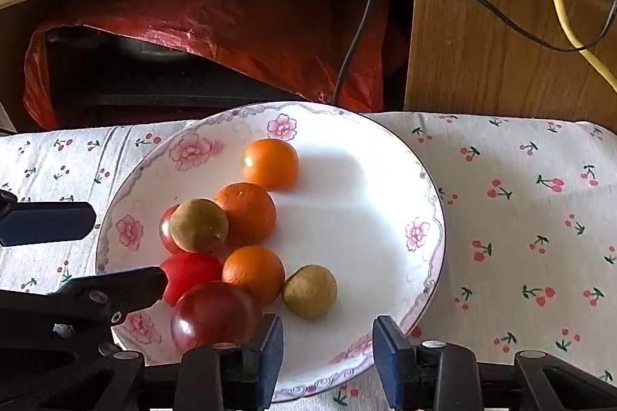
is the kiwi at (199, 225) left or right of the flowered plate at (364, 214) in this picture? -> left
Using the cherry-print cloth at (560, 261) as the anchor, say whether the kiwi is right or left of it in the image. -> left
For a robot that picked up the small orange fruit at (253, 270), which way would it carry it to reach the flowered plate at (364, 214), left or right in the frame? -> right
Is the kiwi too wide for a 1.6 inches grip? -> no
